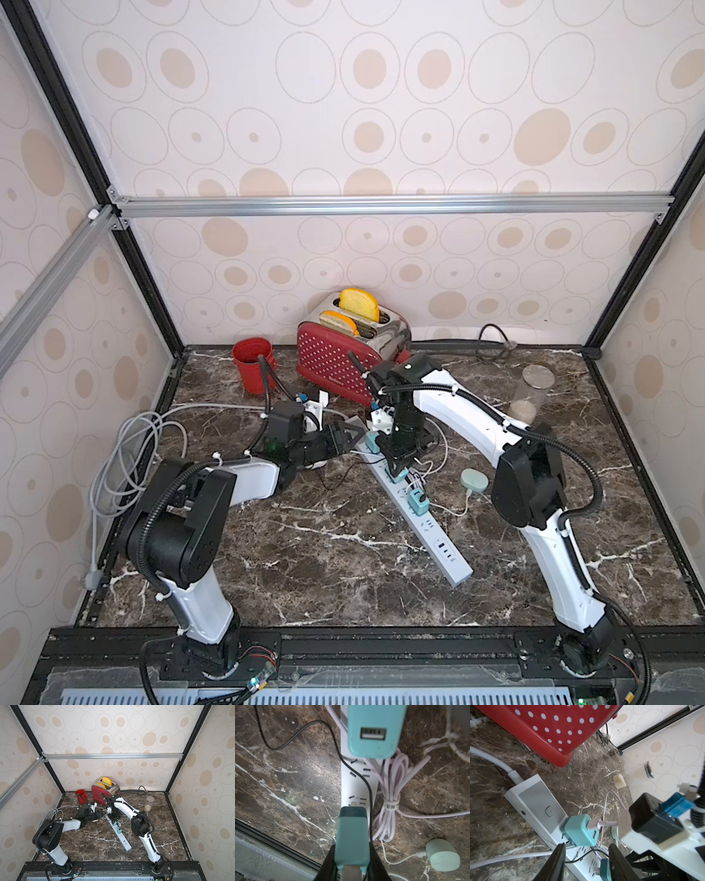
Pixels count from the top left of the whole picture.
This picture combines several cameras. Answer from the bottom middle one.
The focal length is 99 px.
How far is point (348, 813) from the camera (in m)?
0.090
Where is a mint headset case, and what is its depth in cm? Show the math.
Location: (442, 855)
Edge pixels: (434, 839), (450, 871)
Size in pixels = sqrt((450 - 434)^2 + (871 - 839)^2) = 36 px
Actual size ≈ 6.0 cm
Depth = focal length * actual size / size in pixels = 99 * 6.0 / 36 = 16.5 cm
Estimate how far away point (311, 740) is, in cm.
12.8
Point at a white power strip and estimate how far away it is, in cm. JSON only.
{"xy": [356, 789], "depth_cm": 11.7}
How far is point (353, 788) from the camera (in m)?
0.117
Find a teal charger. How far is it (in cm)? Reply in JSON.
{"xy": [352, 831], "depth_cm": 8.0}
